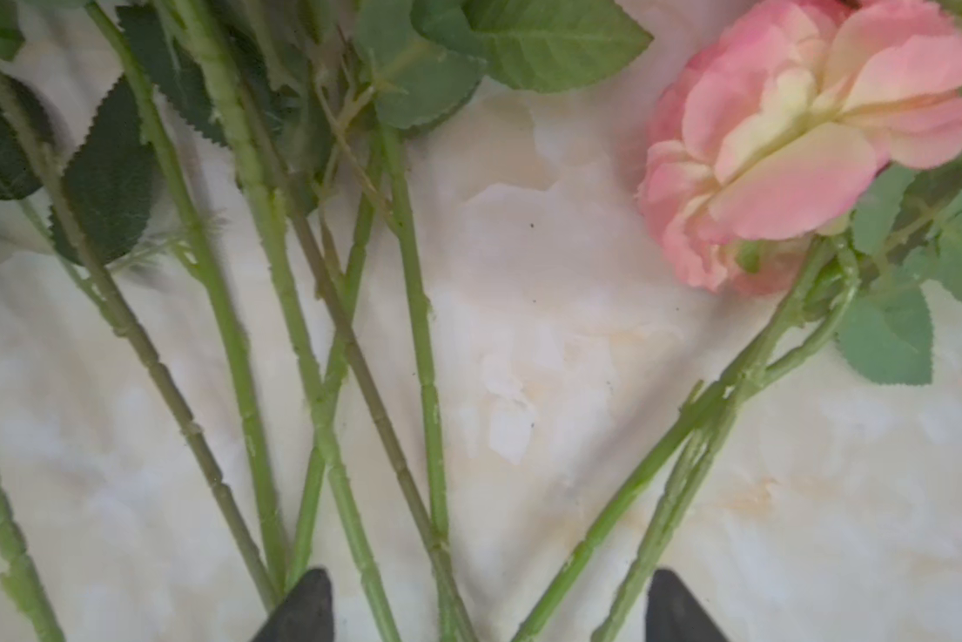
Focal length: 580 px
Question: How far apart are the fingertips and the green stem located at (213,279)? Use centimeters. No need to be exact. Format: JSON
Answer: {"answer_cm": 12}

